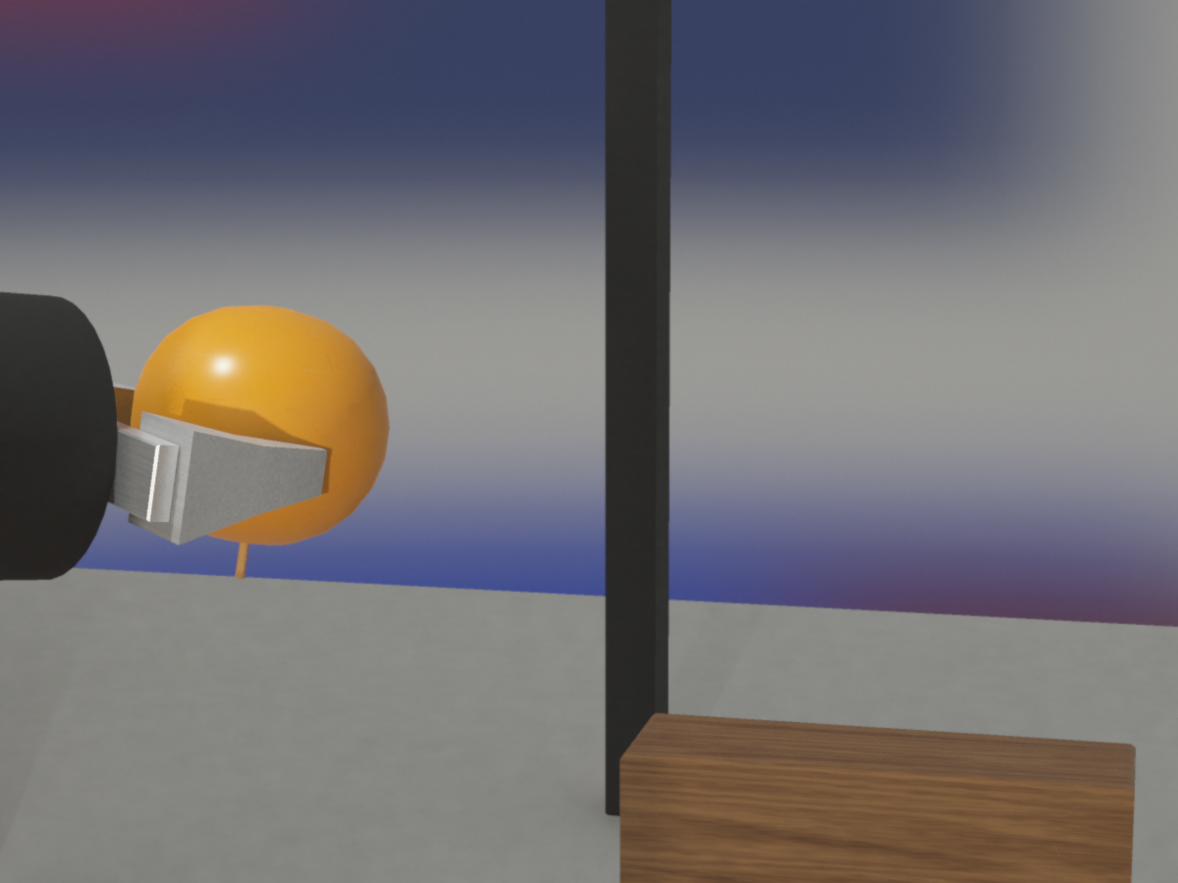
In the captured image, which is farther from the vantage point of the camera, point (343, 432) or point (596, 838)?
point (596, 838)

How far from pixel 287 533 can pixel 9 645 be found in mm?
4011

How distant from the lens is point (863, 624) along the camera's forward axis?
459.6 cm

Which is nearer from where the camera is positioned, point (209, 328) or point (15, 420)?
point (15, 420)

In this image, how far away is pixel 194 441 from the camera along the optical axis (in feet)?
1.723

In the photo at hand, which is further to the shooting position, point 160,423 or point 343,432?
point 343,432

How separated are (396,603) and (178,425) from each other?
4266 millimetres

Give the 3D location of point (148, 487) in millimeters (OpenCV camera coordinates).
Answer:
(-99, 10, 526)

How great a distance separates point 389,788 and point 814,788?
187.2 cm

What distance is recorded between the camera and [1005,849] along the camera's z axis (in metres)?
1.768

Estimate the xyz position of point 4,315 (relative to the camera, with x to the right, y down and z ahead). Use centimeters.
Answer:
(-13.3, -2.9, 53.4)

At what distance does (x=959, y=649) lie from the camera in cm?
440.1

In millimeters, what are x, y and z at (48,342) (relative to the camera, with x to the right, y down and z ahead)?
(-123, -22, 534)

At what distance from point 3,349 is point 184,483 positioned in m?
0.050

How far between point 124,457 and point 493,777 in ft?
10.322

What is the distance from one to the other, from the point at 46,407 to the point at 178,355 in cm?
5.9

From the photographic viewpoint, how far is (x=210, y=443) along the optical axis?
53.0cm

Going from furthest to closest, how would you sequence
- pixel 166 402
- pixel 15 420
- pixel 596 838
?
pixel 596 838
pixel 166 402
pixel 15 420

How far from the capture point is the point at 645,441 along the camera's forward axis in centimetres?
334.8

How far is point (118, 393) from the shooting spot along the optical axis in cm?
61.1

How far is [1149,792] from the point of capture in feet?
11.684

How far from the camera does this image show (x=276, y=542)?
0.593m

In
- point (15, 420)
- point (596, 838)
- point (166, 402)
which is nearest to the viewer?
point (15, 420)
